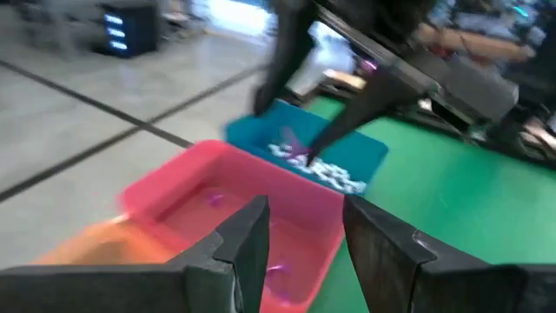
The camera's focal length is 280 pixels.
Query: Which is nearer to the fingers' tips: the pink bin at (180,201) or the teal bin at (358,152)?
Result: pink bin
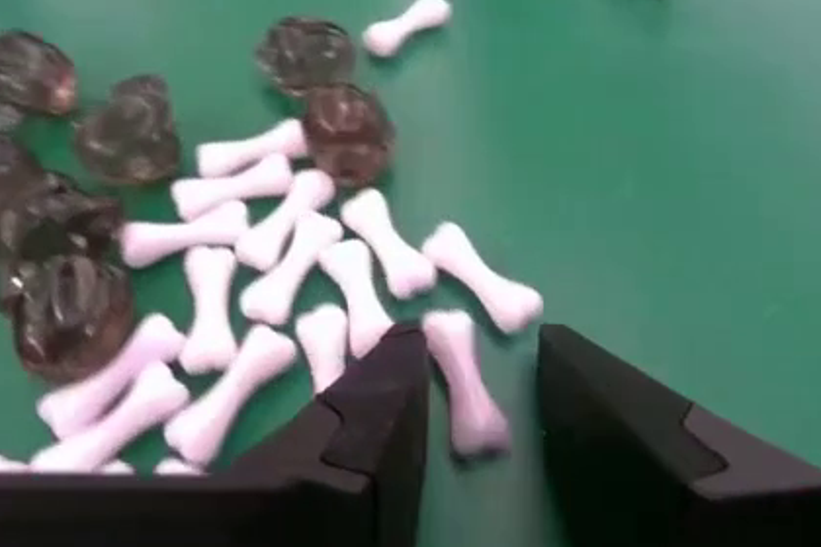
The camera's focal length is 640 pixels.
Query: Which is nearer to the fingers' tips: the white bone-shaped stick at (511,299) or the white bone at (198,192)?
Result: white bone-shaped stick
